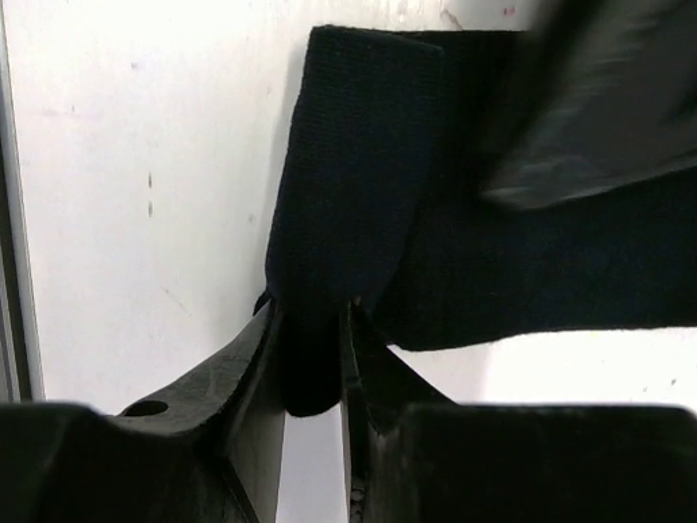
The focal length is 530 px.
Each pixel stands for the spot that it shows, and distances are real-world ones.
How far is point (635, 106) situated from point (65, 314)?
0.150 metres

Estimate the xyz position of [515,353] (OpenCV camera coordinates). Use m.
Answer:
(0.053, 0.029, 0.173)

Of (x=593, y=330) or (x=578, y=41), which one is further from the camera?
(x=593, y=330)

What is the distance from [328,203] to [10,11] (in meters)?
0.089

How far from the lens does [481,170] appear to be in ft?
0.470

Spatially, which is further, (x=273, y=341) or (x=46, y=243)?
(x=46, y=243)

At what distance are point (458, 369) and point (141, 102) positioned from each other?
0.123 meters

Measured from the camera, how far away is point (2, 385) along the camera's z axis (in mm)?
156

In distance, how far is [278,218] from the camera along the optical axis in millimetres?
131

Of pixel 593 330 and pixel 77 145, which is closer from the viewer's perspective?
pixel 77 145

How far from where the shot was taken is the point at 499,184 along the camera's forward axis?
0.122m

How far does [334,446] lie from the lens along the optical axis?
17.8 cm

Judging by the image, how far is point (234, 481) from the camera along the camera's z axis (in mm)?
71

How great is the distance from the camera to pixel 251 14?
0.417ft

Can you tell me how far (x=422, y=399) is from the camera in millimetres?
81

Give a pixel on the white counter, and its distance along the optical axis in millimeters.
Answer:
[133,125], 133 millimeters

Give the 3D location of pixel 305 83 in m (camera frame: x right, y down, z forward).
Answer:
(-0.010, -0.042, 0.123)

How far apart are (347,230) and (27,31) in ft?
0.300
